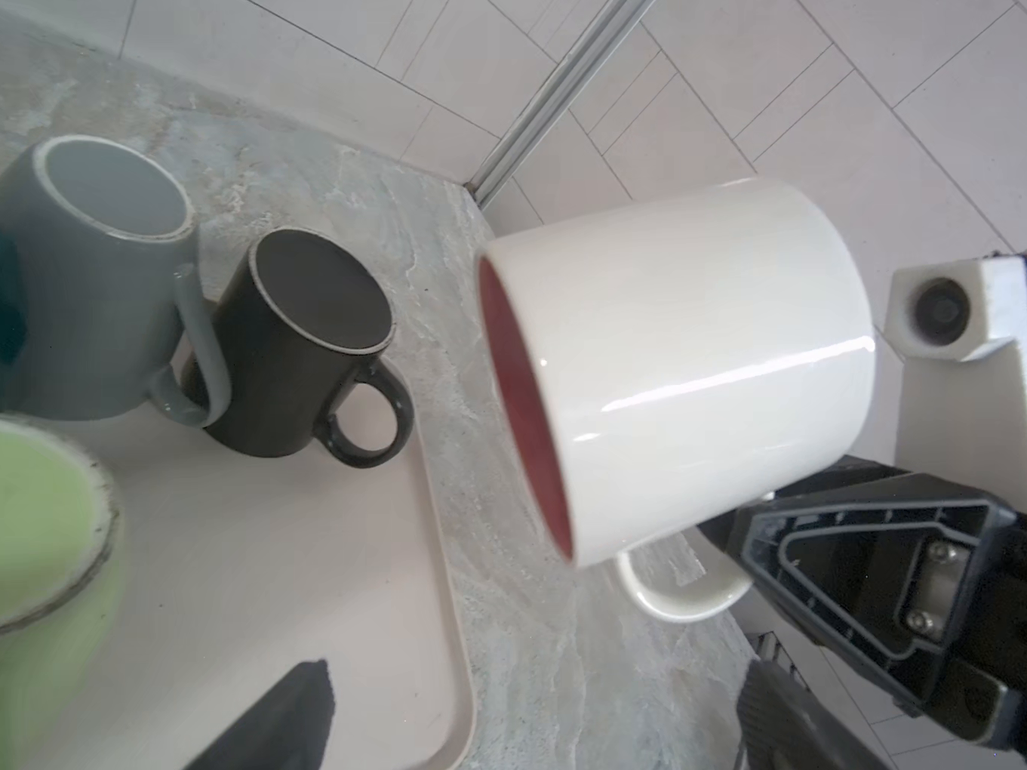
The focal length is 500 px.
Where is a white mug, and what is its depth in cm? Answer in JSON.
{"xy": [678, 321], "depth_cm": 11.5}
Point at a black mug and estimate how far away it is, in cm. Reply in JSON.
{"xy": [305, 315], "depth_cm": 24.6}
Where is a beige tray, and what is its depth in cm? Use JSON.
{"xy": [285, 557], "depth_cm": 27.6}
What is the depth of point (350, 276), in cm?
28.5
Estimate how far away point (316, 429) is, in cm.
30.2
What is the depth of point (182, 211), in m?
0.22
